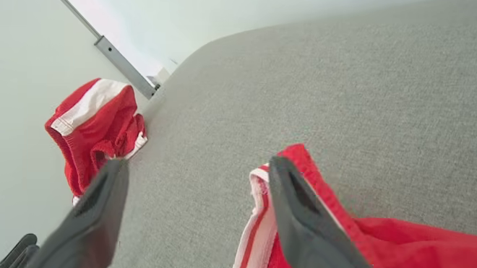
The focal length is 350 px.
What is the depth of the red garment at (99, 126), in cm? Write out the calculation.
Real size ≈ 11.9 cm
Opposite edges: (64, 154), (135, 98)
Apparent size = √((135 − 64)² + (154 − 98)²) = 90 px
Depth = focal length × real size / apparent size = 350 × 11.9 / 90 = 46.3 cm
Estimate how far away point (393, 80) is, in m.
0.28
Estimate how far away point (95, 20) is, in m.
1.08
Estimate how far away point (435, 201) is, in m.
0.20
